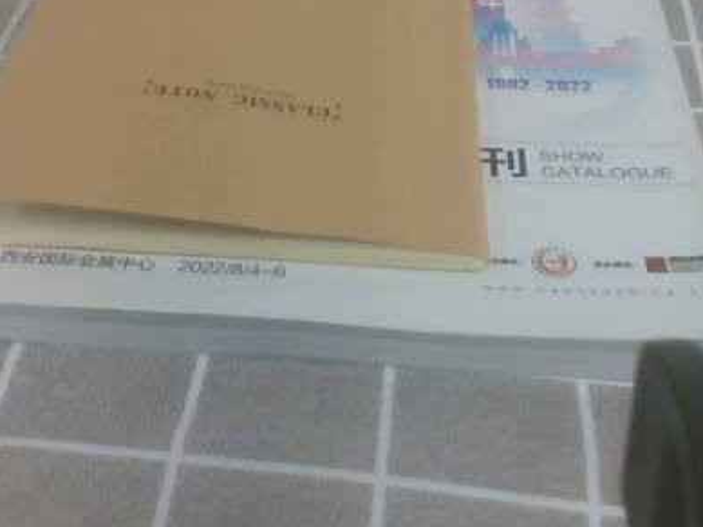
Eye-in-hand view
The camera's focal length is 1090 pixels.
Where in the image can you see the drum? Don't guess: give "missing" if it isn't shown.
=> missing
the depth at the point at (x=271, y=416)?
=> ~26.1 cm
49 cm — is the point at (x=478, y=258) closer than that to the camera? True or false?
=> True
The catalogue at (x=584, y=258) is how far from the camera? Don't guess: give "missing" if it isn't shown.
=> ~28.9 cm
